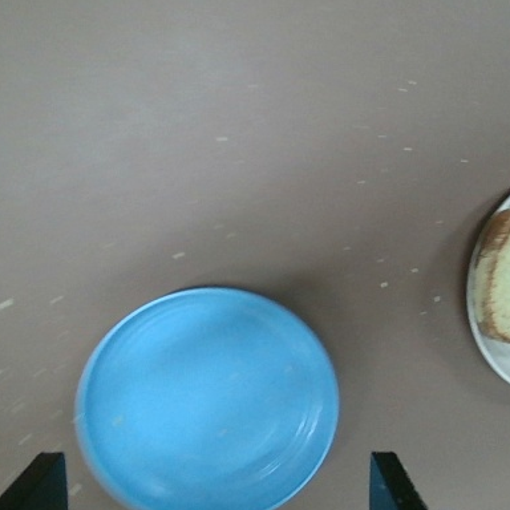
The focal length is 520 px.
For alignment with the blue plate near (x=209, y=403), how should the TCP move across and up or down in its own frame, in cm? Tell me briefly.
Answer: The gripper should go 2.5 centimetres left and 6.7 centimetres down.
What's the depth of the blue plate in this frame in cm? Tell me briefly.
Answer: Depth: 41.2 centimetres.
